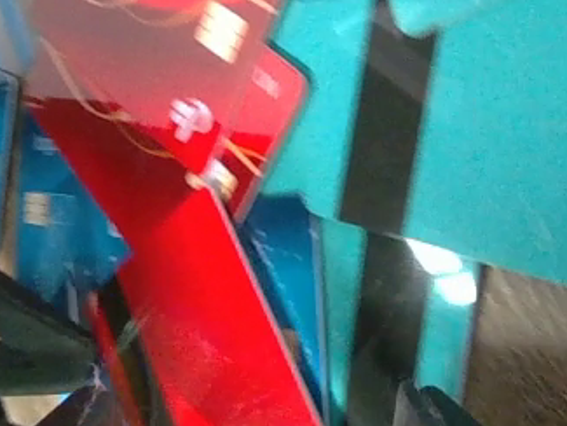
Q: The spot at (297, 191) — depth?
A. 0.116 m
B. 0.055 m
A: A. 0.116 m
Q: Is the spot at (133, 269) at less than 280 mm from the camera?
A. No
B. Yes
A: B. Yes
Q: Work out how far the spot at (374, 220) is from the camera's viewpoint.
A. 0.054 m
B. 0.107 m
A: B. 0.107 m
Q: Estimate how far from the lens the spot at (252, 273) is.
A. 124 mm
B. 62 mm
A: A. 124 mm
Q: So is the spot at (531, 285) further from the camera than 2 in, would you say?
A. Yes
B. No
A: A. Yes
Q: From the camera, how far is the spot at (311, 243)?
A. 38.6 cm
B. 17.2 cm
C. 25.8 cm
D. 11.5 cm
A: D. 11.5 cm
